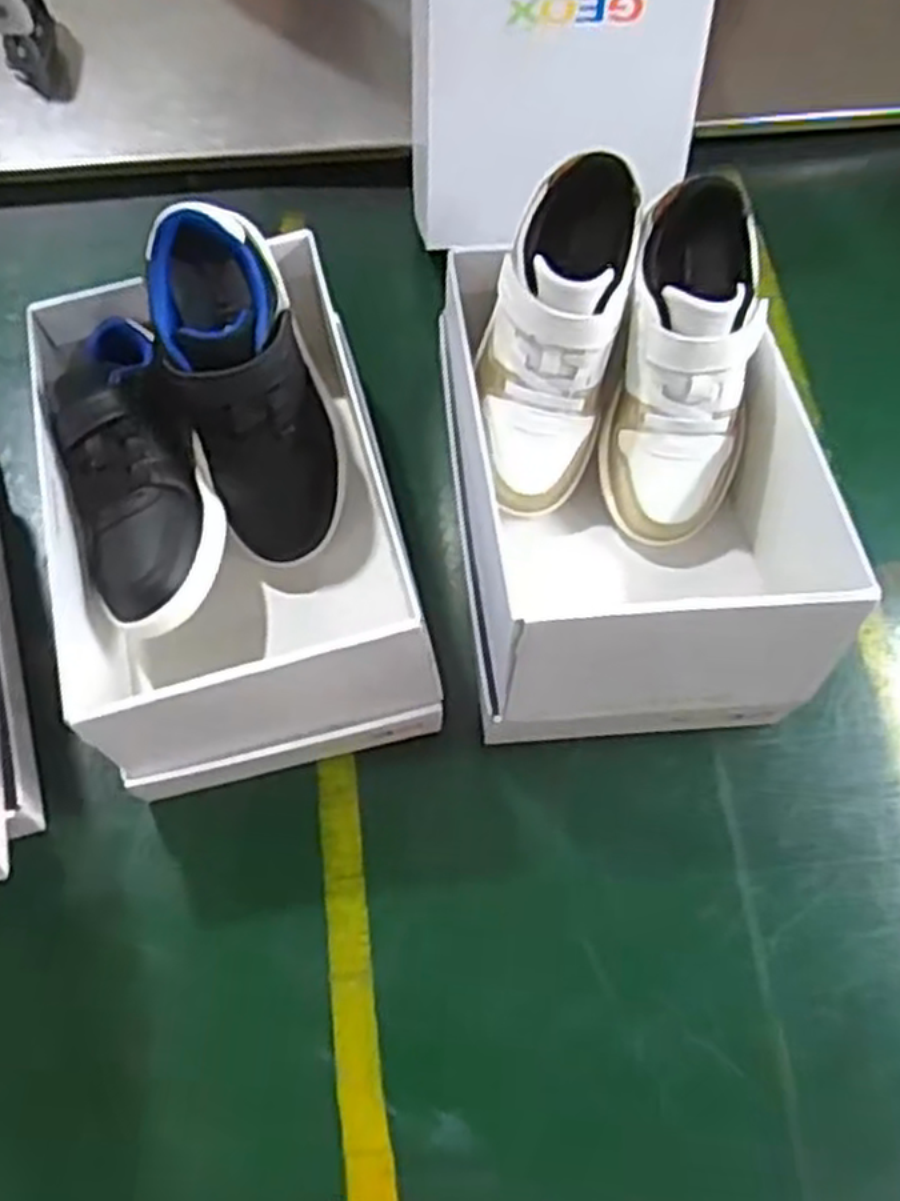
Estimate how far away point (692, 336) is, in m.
0.545
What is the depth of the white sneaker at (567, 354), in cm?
58.7
